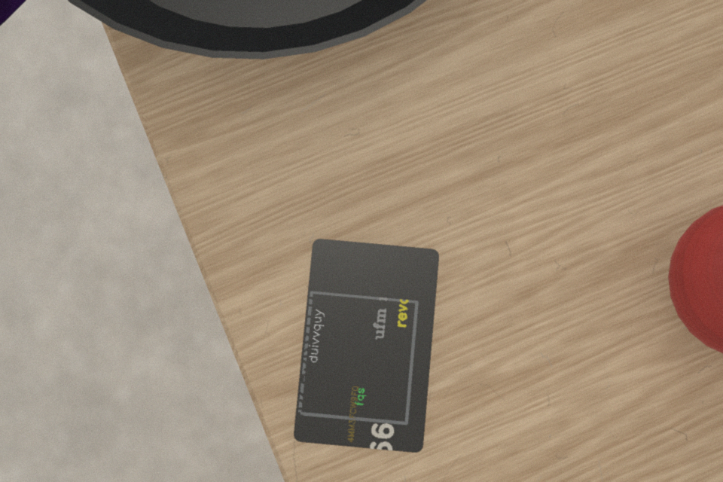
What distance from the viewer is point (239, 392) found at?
58.40 inches

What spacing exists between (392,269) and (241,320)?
67 mm

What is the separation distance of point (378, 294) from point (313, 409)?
55 mm

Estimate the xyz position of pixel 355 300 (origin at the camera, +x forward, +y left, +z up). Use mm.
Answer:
(617, 2, -25)

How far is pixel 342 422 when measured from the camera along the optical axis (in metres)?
0.608

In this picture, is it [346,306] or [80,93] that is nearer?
[346,306]

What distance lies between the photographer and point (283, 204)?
24.60 inches

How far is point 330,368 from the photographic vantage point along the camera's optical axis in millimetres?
612

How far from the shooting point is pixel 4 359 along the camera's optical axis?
1.489m

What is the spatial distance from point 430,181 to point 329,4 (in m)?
0.089

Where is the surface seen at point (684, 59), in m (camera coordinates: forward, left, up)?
(0.636, -0.140, 0.079)

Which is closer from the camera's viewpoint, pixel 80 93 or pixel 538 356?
pixel 538 356

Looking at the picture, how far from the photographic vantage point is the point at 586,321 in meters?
0.616

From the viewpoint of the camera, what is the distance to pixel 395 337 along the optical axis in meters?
0.614

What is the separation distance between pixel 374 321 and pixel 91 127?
3.193ft

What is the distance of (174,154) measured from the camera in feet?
2.063
